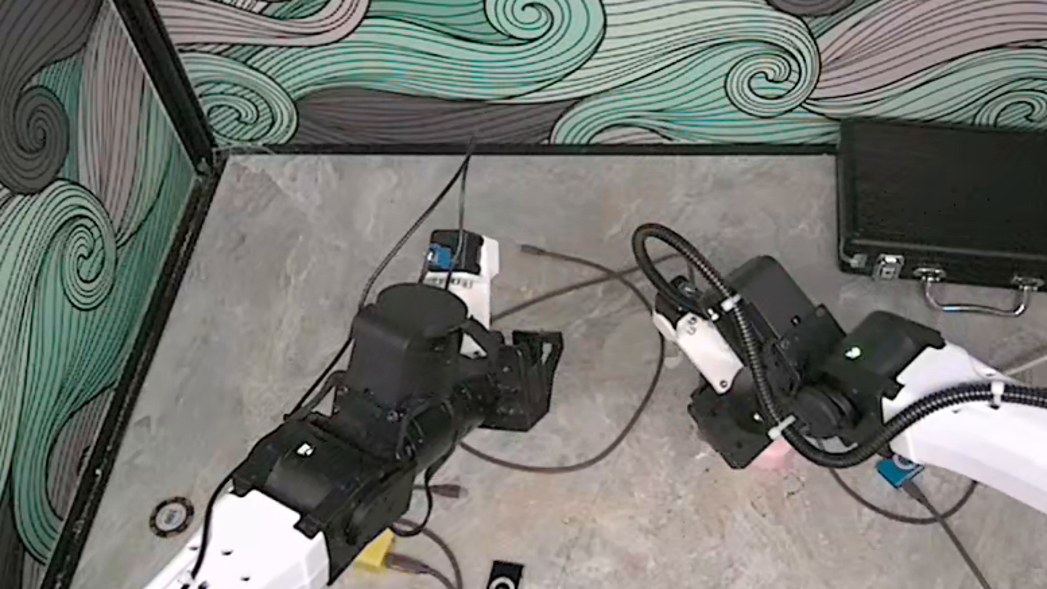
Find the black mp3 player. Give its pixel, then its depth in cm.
(505, 577), 87.7 cm
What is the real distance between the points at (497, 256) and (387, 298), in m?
0.132
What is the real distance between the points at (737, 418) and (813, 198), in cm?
49.8
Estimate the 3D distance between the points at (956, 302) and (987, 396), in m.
0.563
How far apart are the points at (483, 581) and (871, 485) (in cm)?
37.9
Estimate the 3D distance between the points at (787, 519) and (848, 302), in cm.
27.5
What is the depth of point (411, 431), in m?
0.613
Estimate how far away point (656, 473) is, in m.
0.955
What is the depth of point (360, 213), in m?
1.180
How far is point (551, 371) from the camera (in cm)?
75.7
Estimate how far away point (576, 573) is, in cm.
89.1
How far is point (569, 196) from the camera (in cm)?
119.4
